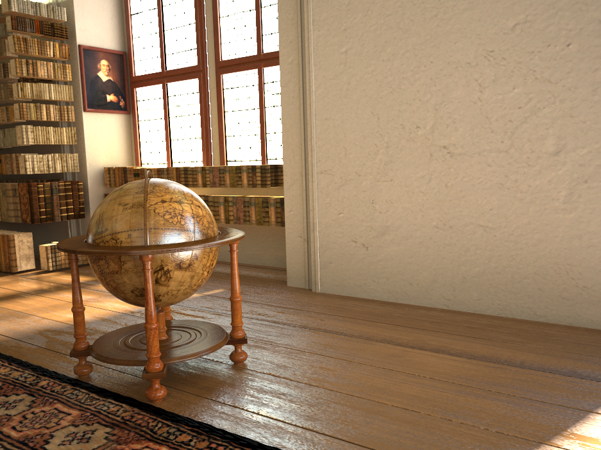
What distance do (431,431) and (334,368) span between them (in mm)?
1094

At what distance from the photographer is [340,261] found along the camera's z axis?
618 centimetres

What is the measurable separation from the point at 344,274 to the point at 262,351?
1937mm

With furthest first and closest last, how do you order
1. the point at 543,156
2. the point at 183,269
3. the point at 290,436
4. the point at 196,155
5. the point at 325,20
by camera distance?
1. the point at 196,155
2. the point at 325,20
3. the point at 543,156
4. the point at 183,269
5. the point at 290,436

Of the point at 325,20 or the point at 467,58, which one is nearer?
the point at 467,58

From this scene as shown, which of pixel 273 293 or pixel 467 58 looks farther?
pixel 273 293

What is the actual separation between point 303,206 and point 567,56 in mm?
3014

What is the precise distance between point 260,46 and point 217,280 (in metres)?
3.16

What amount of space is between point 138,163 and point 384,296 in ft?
17.2

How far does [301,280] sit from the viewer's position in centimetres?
663

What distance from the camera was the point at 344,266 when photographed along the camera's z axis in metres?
6.16

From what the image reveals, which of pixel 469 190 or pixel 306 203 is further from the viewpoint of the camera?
pixel 306 203

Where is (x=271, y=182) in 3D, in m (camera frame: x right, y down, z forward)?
(-0.38, -0.55, 7.40)

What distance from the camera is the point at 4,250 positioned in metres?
8.01

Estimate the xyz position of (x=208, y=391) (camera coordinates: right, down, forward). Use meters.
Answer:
(-0.60, 1.09, 3.69)

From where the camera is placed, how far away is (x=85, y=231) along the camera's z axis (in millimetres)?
9041

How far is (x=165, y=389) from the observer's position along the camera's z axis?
357cm

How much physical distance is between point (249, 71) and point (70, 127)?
293cm

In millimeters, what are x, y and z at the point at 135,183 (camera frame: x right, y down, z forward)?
(-1112, -283, 3828)

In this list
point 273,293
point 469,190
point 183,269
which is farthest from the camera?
point 273,293

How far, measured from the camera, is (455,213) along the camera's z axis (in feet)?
17.7

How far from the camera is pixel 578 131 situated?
4703 mm

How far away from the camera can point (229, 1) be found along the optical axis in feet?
26.1
